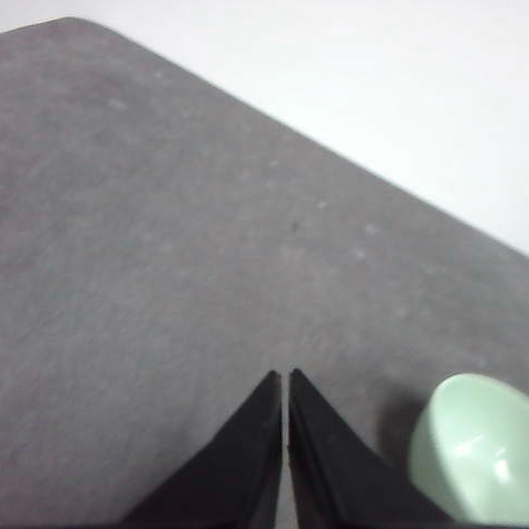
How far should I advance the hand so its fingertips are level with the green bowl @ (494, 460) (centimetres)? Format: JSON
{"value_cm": 16.1}

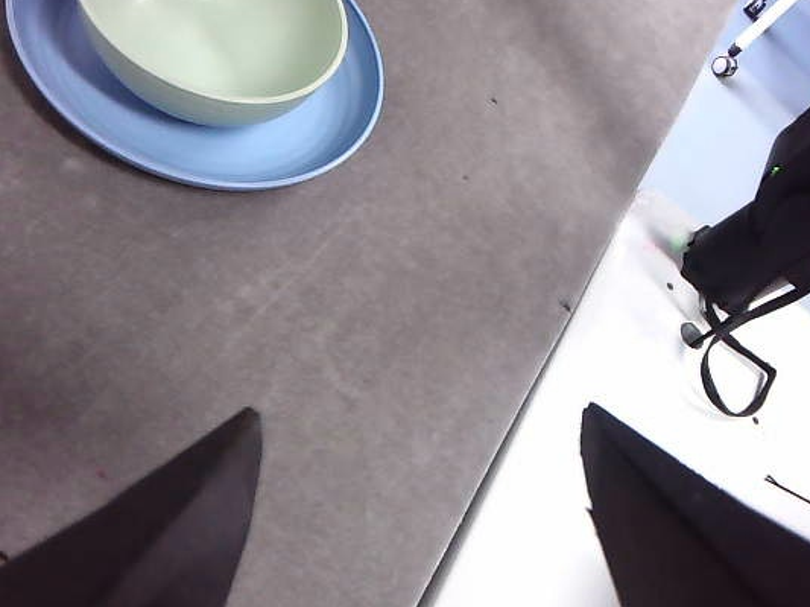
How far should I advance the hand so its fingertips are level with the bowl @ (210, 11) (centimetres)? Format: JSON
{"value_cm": 34.0}

